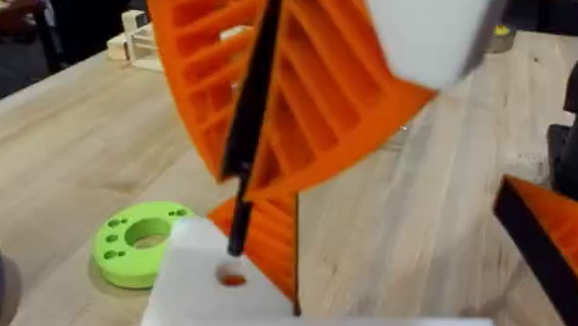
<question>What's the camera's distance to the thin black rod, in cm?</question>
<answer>10.8 centimetres</answer>
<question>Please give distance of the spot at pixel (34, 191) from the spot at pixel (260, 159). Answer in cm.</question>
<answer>43.7 centimetres</answer>
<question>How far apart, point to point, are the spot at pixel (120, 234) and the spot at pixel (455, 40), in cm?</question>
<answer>35.8 centimetres</answer>
